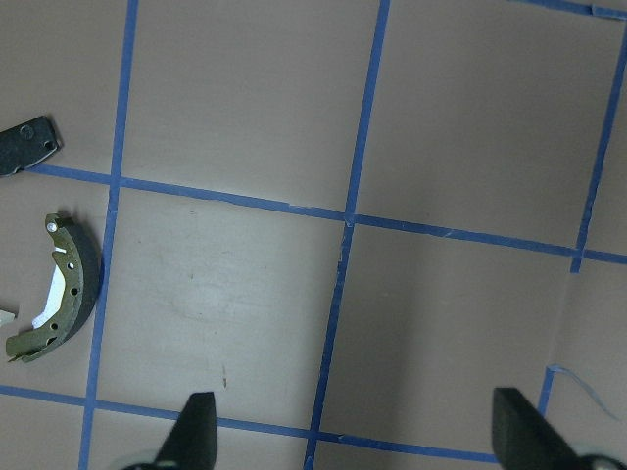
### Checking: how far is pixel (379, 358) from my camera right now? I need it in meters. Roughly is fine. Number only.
0.48

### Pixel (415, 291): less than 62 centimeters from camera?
Yes.

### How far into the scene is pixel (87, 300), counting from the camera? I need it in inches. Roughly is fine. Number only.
18

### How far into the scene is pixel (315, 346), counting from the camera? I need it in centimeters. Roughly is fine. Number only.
48

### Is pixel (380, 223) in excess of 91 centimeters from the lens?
No.

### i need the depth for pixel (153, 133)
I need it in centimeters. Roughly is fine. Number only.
45

